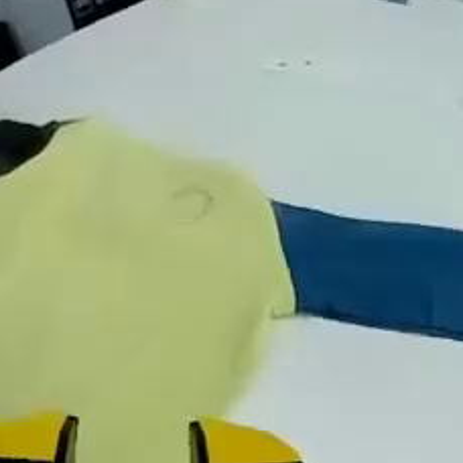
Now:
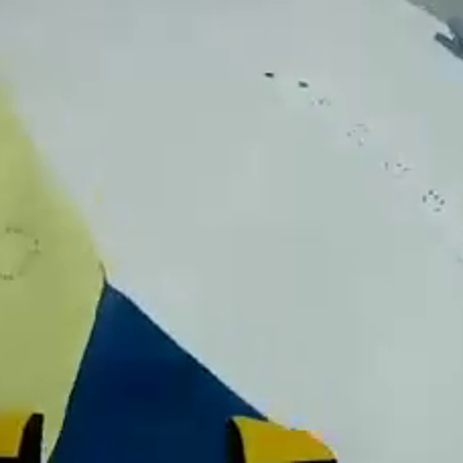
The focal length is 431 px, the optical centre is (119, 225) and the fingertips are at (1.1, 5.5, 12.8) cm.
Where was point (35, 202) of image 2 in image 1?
[187, 172]
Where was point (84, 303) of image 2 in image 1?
[264, 211]
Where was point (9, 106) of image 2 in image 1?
[122, 132]
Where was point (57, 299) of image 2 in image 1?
[245, 218]
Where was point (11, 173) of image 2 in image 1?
[153, 165]
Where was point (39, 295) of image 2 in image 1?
[228, 221]
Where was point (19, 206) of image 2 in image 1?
[173, 180]
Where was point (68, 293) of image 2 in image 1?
[252, 212]
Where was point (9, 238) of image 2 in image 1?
[179, 199]
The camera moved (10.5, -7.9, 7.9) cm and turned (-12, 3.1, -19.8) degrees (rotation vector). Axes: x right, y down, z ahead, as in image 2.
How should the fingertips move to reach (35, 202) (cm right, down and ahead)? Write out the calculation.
Same point in image 1: (187, 172)
Lens distortion: small
Without the rotation = (187, 172) rotated by (12, -3.1, 19.8) degrees = (196, 103)
Disparity in x = 196 - 35 = 161 px
Pixels from centre = 196 - 119 = 77 px
Depth = (focal length · move right - pixels from centre · move ahead) / disparity = (431 · 10.5 - 77 · 7.9) / 161 = (4525.5 - 608.3) / 161 = 3917.2 / 161 = 24.3 cm
Right of the camera = (x - centre x) · depth / focal length = (35 - 119) · 24.3 / 431 = -4.7 cm
Down from the camera = (y - centre y) · depth / focal length = (202 - 225) · 24.3 / 431 = -1.3 cm
From the fingertips = (right, down, depth) - fingertips = (-4.7, -1.3, 24.3) - (1.1, 5.5, 12.8) = (-5.8, -6.8, 11.5) cm
Would closing now pinch that exact spot? no
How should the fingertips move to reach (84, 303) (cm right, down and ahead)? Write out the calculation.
Same point in image 1: (264, 211)
Lens distortion: small
Without the rotation = (264, 211) rotated by (12, -3.1, 19.8) degrees = (253, 168)
Disparity in x = 253 - 84 = 169 px
Pixels from centre = 253 - 119 = 134 px
Depth = (focal length · move right - pixels from centre · move ahead) / disparity = (431 · 10.5 - 134 · 7.9) / 169 = (4525.5 - 1058.6) / 169 = 3466.9 / 169 = 20.5 cm
Right of the camera = (x - centre x) · depth / focal length = (84 - 119) · 20.5 / 431 = -1.7 cm
Down from the camera = (y - centre y) · depth / focal length = (303 - 225) · 20.5 / 431 = 3.7 cm
From the fingertips = (right, down, depth) - fingertips = (-1.7, 3.7, 20.5) - (1.1, 5.5, 12.8) = (-2.8, -1.8, 7.7) cm
Would closing now pinch that exact spot? no
